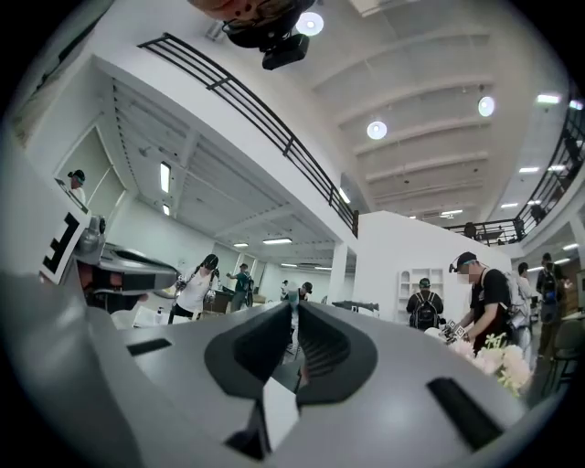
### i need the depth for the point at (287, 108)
2.59 meters

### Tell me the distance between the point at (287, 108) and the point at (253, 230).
3.68 meters

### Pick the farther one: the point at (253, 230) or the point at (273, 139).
the point at (253, 230)

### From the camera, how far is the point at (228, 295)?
3.99 meters

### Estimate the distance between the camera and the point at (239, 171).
2.12 meters

